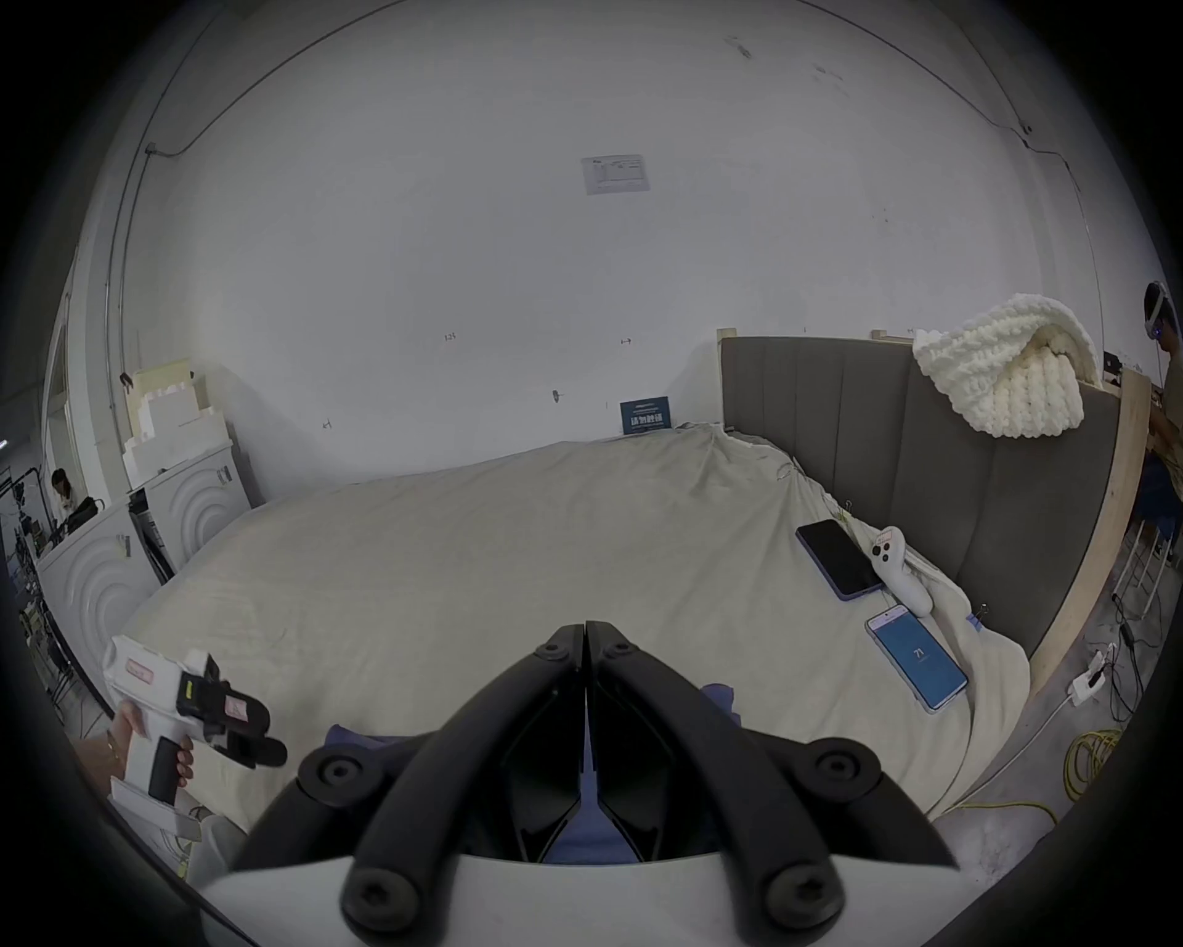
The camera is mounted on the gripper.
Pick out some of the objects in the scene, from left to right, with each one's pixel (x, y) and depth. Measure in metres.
dark blue sign: [648, 415], 1.258 m
black smartphone: [848, 571], 0.396 m

